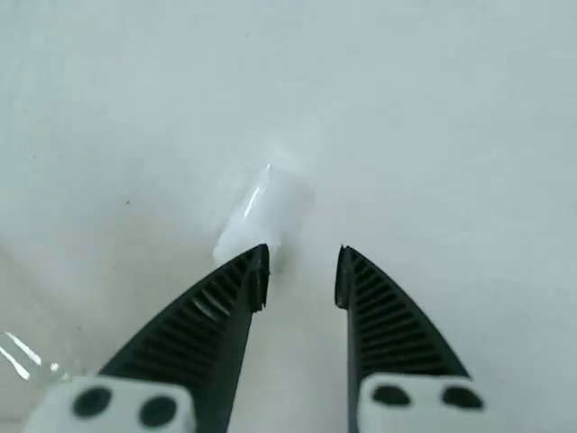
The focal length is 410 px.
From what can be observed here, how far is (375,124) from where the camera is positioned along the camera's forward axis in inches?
6.36

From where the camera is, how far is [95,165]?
0.171 metres

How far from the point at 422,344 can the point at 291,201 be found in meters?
0.091

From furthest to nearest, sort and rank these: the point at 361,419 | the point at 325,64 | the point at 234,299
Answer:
the point at 325,64, the point at 234,299, the point at 361,419

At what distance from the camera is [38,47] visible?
0.527ft

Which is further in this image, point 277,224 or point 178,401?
point 277,224

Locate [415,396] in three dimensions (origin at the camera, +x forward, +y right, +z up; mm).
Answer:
(75, 24, -34)

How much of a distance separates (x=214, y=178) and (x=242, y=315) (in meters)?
0.071

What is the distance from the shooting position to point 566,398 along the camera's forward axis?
18.4 centimetres

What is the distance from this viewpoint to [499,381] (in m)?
0.185

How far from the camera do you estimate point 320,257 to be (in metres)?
0.176

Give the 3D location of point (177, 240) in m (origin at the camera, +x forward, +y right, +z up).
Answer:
(0.177, -0.046, -0.013)

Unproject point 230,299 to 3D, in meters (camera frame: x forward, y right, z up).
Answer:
(0.110, -0.014, -0.024)

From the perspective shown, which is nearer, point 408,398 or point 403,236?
point 408,398

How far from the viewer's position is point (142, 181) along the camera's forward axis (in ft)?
0.562

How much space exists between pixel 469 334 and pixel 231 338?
0.417 feet

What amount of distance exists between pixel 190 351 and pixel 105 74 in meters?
0.121

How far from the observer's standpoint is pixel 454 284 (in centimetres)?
17.8

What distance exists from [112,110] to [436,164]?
132 mm

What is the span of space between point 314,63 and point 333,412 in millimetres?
156

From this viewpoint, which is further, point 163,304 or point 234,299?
point 163,304

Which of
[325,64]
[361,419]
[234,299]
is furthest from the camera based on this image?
[325,64]

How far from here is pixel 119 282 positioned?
182 millimetres
